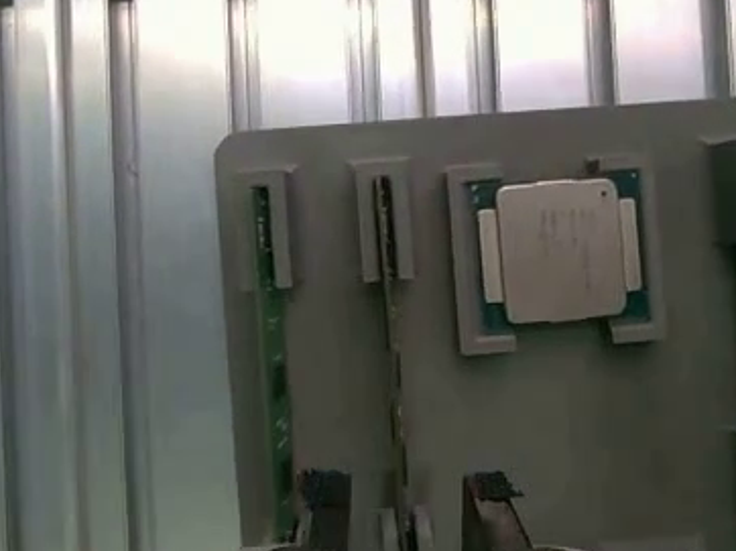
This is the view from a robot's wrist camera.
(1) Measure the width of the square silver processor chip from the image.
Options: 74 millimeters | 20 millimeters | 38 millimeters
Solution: 38 millimeters
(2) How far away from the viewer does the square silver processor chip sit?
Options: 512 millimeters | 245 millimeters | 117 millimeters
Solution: 245 millimeters
